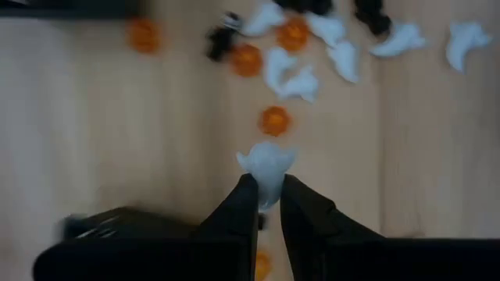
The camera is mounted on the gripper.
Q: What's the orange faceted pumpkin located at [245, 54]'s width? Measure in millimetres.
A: 22 mm.
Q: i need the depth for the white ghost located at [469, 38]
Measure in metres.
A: 0.176 m.
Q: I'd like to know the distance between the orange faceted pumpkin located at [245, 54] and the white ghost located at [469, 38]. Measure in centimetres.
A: 15.8 cm.
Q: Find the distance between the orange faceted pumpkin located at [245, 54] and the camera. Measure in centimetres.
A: 18.0 cm.
